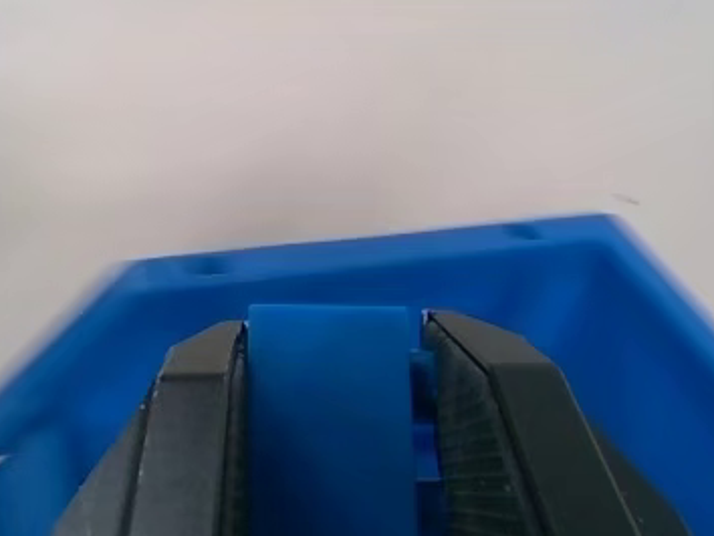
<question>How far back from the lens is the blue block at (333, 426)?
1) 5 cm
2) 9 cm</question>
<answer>2</answer>
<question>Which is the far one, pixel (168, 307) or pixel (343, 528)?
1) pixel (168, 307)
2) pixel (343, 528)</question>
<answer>1</answer>
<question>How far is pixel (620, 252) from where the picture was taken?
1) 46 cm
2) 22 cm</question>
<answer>2</answer>
